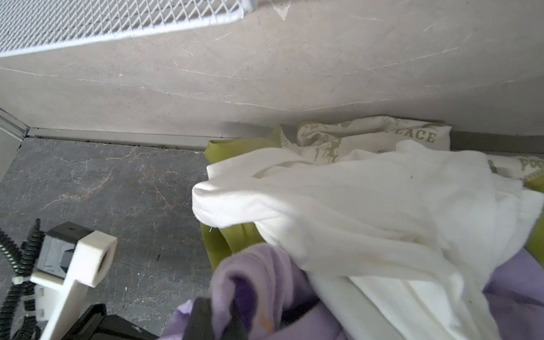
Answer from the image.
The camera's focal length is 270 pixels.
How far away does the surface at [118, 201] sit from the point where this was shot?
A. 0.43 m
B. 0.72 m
A
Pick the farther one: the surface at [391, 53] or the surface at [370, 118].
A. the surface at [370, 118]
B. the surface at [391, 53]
A
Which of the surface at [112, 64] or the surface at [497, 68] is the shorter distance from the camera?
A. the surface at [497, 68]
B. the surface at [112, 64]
A
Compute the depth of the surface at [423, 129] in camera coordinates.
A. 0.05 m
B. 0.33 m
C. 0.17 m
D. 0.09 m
B
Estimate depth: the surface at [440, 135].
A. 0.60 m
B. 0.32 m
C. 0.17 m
B
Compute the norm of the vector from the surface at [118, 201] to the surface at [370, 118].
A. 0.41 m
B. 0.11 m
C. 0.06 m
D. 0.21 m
A
